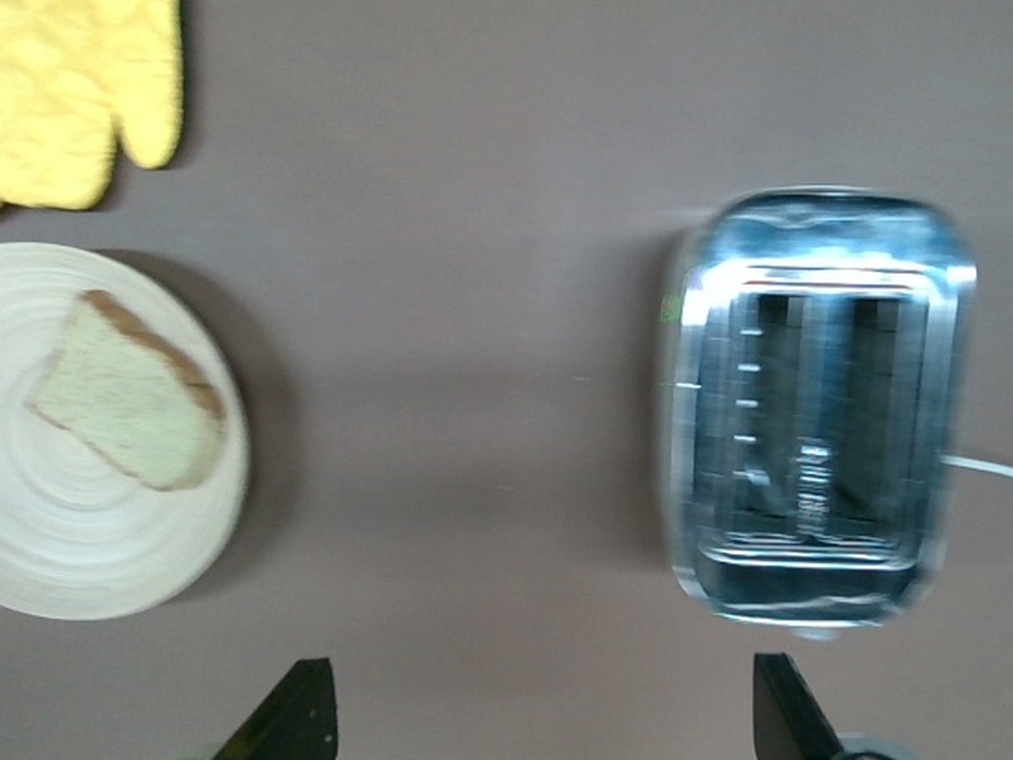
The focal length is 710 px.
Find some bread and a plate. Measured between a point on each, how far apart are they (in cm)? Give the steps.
Bread: at (120, 388), depth ≈ 55.2 cm
Plate: at (96, 546), depth ≈ 59.2 cm
Offset in the image plane ≈ 14.0 cm
Depth offset = 59.2 - 55.2 = 4.0 cm
Straight-line distance = sqrt(offset in the image plane^2 + depth offset^2) = sqrt(14.0^2 + 4.0^2) = 14.6 cm
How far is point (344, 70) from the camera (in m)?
0.534
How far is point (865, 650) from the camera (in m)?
0.600
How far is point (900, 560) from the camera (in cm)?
40.5
